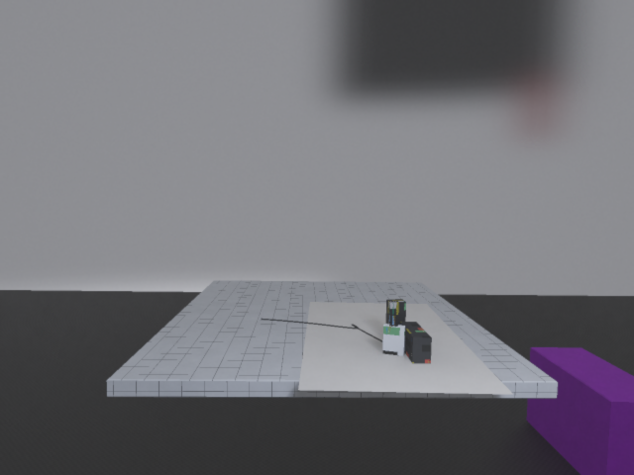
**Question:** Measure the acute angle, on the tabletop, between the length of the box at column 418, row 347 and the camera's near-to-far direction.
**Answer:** about 3°

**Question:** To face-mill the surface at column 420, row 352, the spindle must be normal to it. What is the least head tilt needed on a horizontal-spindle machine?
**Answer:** about 0°

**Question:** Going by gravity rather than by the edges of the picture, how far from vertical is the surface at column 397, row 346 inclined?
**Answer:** about 0°

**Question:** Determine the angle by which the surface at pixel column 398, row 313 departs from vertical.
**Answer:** about 0°

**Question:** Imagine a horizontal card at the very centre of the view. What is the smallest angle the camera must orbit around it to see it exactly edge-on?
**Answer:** about 5°

